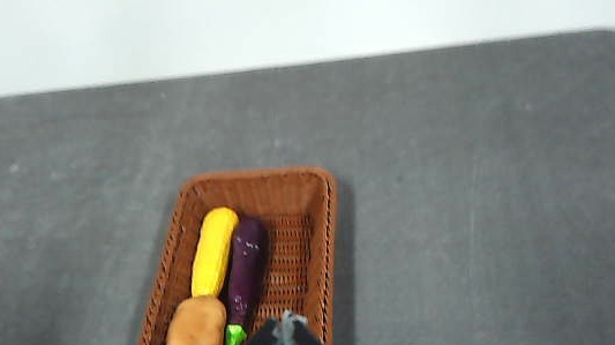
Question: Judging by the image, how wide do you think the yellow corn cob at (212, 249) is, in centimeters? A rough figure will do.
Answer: 4

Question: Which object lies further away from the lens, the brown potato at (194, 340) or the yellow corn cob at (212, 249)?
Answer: yellow corn cob

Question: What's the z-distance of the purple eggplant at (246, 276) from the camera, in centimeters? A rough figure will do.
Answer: 57

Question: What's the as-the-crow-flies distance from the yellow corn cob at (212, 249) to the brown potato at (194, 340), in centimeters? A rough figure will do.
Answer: 12

